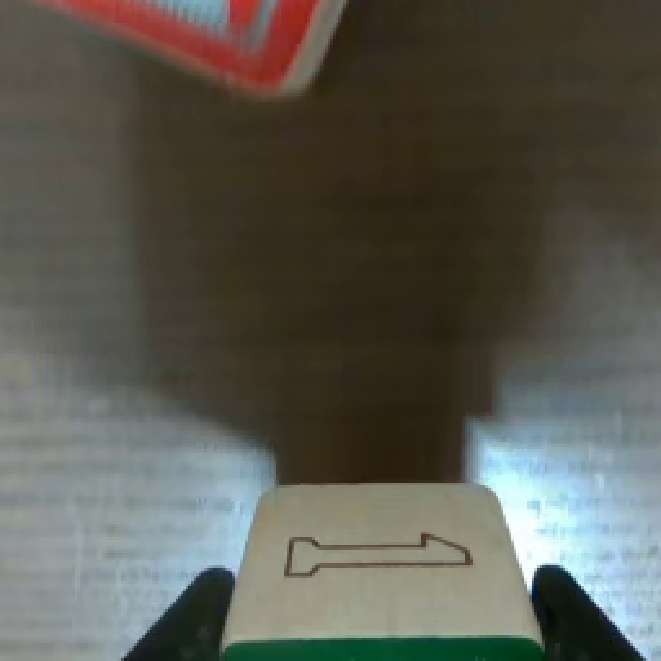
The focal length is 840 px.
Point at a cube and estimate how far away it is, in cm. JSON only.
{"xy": [380, 628], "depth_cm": 7.5}
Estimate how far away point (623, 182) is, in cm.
10.8
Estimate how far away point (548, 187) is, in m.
0.108
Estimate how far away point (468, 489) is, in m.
0.100
